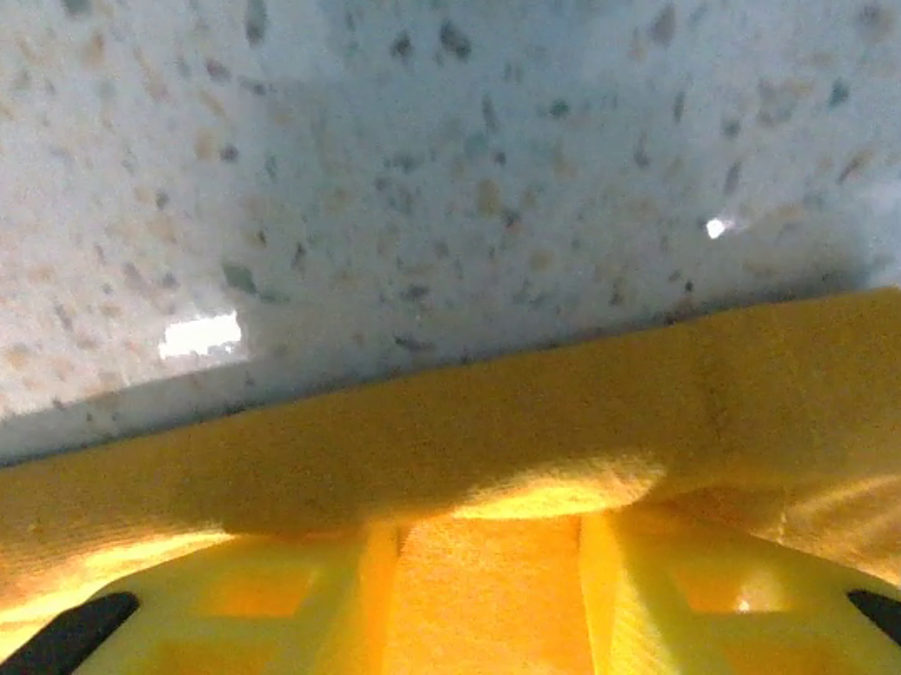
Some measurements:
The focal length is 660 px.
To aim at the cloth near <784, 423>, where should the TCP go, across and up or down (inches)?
right by 1.3 inches and up by 1.0 inches
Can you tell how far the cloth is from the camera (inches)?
approximately 2.9 inches
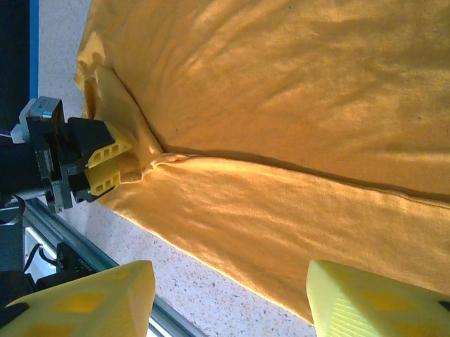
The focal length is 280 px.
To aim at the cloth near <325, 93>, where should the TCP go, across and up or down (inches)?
right by 2.8 inches and up by 1.4 inches
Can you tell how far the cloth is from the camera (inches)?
approximately 8.0 inches
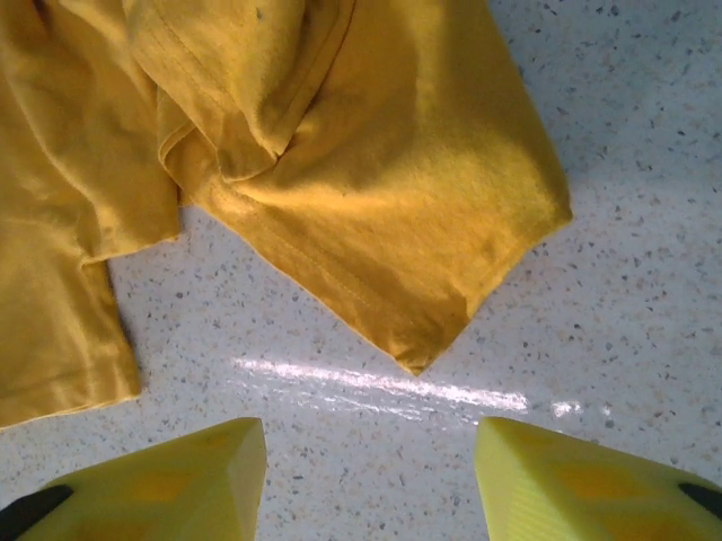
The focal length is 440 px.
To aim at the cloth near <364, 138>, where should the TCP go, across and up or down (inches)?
left by 0.0 inches and up by 1.8 inches
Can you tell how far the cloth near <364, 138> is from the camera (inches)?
approximately 6.7 inches
